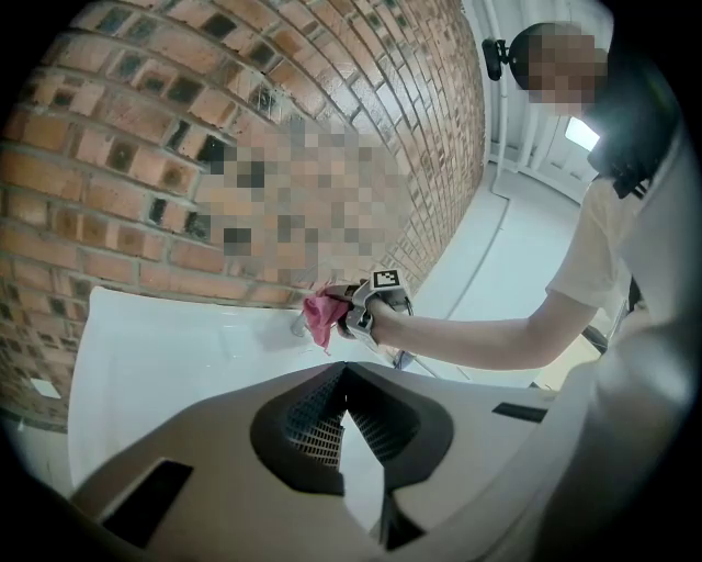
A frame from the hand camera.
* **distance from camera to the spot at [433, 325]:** 26.5 cm
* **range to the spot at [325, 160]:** 31.2 cm
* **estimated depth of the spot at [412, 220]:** 72.5 cm
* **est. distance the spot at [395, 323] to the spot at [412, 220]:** 60.1 cm
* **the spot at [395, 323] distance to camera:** 29.5 cm
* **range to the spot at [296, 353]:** 43.0 cm
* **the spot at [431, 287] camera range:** 156.4 cm
